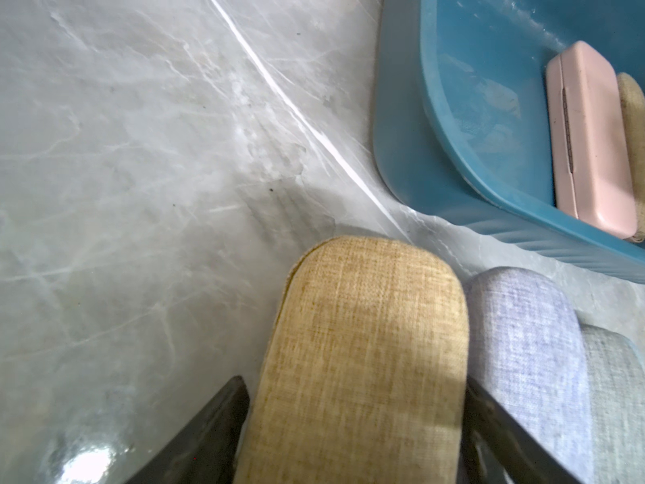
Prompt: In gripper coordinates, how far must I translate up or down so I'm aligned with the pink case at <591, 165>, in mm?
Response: Up 39 millimetres

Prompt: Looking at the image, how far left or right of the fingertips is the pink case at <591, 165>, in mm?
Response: Right 193 millimetres

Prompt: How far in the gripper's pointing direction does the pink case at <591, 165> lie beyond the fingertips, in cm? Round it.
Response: 16 centimetres

